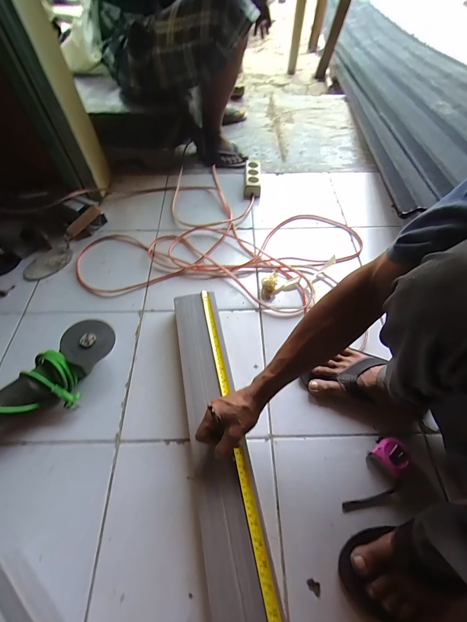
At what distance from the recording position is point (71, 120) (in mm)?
737

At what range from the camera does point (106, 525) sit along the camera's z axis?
462 mm

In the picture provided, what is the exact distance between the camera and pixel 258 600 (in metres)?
0.387

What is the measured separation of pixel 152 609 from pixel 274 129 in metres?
1.531

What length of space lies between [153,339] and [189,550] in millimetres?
399

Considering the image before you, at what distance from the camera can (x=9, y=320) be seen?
0.665 metres

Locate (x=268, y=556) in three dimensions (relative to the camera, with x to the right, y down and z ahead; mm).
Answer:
(53, 366, 402)

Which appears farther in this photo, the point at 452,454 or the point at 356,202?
the point at 356,202

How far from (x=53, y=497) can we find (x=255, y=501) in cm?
36.4

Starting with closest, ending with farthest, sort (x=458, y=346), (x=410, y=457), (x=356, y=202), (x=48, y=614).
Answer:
(x=458, y=346) < (x=48, y=614) < (x=410, y=457) < (x=356, y=202)

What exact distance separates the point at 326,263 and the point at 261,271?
179 millimetres

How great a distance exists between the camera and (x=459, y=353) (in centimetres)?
21.0

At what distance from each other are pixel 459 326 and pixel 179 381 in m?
0.513

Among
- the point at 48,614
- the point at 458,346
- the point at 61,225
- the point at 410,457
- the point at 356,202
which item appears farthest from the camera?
the point at 356,202

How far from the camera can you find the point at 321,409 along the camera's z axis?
0.557 meters

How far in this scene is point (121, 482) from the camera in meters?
0.494

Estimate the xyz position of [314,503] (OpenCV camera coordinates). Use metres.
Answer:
(0.145, 0.345, 0.483)

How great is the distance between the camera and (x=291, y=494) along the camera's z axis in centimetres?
48.8

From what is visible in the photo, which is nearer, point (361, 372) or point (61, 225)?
point (361, 372)

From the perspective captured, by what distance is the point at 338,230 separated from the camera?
0.843 metres

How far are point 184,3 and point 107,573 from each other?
1.227m

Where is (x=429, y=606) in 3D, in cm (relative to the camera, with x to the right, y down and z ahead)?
(27.9, 42.1, 38.4)

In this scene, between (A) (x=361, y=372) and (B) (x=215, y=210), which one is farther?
(B) (x=215, y=210)
